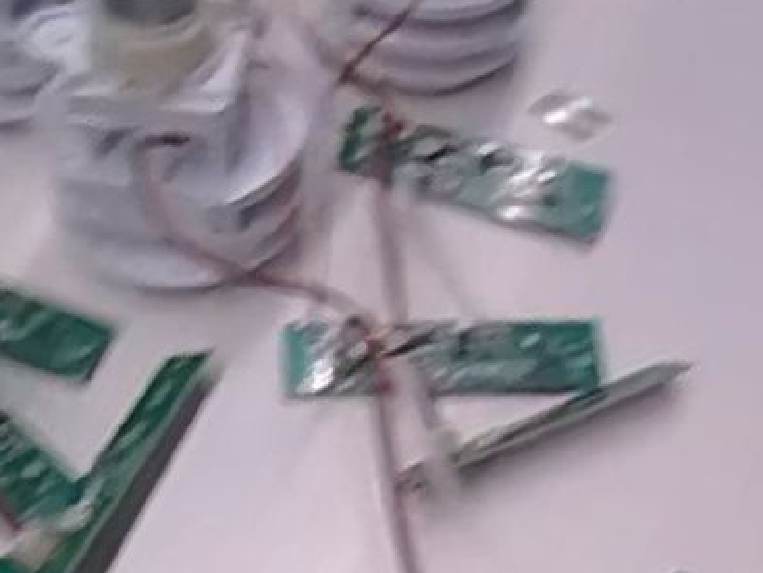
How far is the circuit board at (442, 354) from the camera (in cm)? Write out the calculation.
Edges: (280, 360), (603, 354)
Physical size ≈ 8.7 cm
Size in the image = √((603 - 280)² + (360 - 354)²) = 323 px
Focal length ≈ 1240 px
Distance = focal length · physical size / size in the image = 1240 · 8.7 / 323 = 33.4 cm
